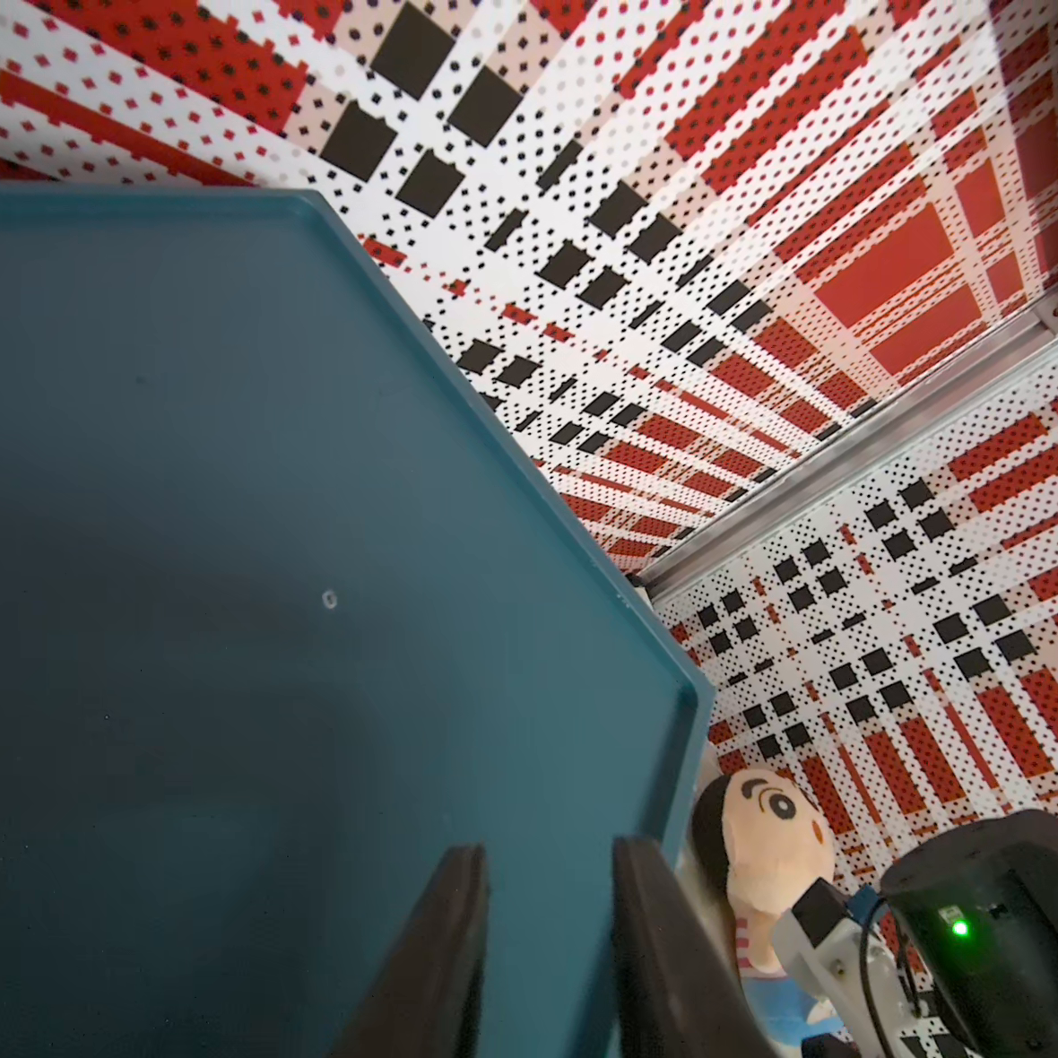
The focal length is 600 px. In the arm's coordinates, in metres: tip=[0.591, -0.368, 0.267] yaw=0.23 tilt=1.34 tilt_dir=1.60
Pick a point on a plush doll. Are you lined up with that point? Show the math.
Plush doll: at (761, 835)
Going straight down, the gripper lands at: (459, 906)
Gap right in the picture: about 0.364 m
Gap up in the picture: about 0.140 m
Picture right, in the arm's axes = (cos(yaw), sin(yaw)) = (cos(0.23), sin(0.23)) = (0.974, 0.228)
Picture up, in the arm's axes = (-sin(yaw), cos(yaw)) = (-0.228, 0.974)
Move = gap right * picture right + gap up * picture up = 0.364 * (0.974, 0.228) + 0.140 * (-0.228, 0.974) = (0.323, 0.219) m
Goal = tip + move = (0.591, -0.368) + (0.323, 0.219) = (0.914, -0.149) m
Length of the move = sqrt(0.323^2 + 0.219^2) = 0.390 m
Lined up (within 0.02 m)? 0.390 >= 0.02, so no
